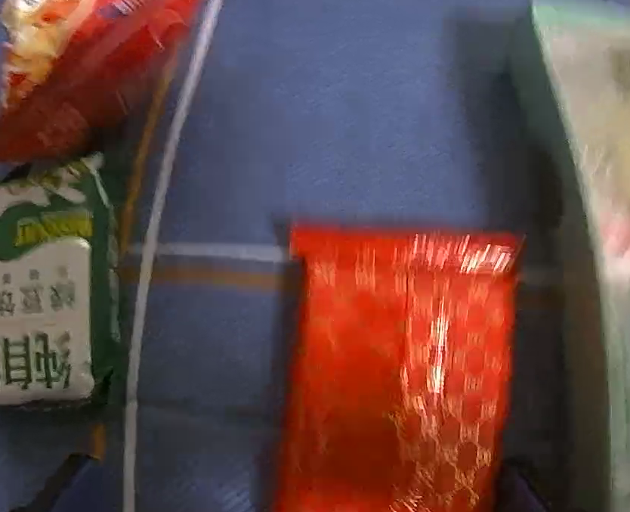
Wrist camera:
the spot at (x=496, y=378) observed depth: 0.09 m.
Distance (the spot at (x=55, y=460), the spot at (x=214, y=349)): 0.05 m.
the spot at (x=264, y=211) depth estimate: 0.10 m.
